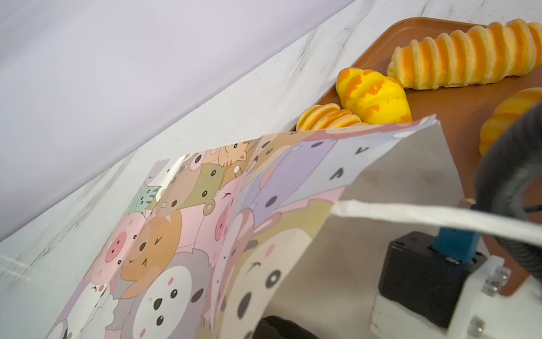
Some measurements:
1. Can you tell how far the point at (112, 39) is from the camera? No need to be exact.
The camera is 43 centimetres from the point at (112, 39).
2. Can you tell how far the point at (111, 181) is from the camera? No need to be exact.
The camera is 47 centimetres from the point at (111, 181).
3. Can you tell how far the point at (80, 243) is from the camera? No need to be exact.
The camera is 41 centimetres from the point at (80, 243).
4. Can you tell how far the point at (111, 131) is from the camera? No need to be exact.
The camera is 49 centimetres from the point at (111, 131).
5. Can you tell how far the point at (27, 231) is from the camera? No need to be exact.
The camera is 45 centimetres from the point at (27, 231).
6. Can you tell how far the point at (228, 297) is from the camera? No need to be exact.
The camera is 9 centimetres from the point at (228, 297).
7. From where this photo was taken, how far away is the point at (55, 289)? No need to be exact.
It's 37 centimetres away.
8. dist the point at (27, 231) to the point at (112, 39)? No need to be exact.
Estimated: 33 centimetres.
